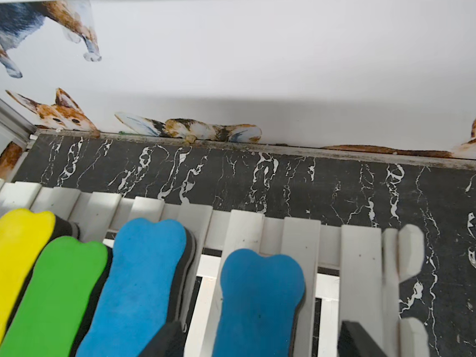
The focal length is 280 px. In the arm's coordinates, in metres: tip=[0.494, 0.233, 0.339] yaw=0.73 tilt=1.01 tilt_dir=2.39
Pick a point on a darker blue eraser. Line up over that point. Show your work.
Darker blue eraser: at (254, 325)
Going straight down, the gripper lands at: (282, 342)
Error right in the picture ≈ -0.012 m
Error up in the picture ≈ 0.005 m
Picture right, in the arm's axes = (cos(yaw), sin(yaw)) = (cos(0.73), sin(0.73)) = (0.745, 0.667)
Picture up, in the arm's axes = (-sin(yaw), cos(yaw)) = (-0.667, 0.745)
Move = error right × picture right + error up × picture up = -0.012 × (0.745, 0.667) + 0.005 × (-0.667, 0.745) = (-0.012, -0.004) m
Goal = tip + move = (0.494, 0.233) + (-0.012, -0.004) = (0.482, 0.229) m
Length of the move = √((-0.012)² + (-0.004)²) = 0.013 m
Lined up to begin with (within 0.02 m)? 0.013 < 0.02, so yes
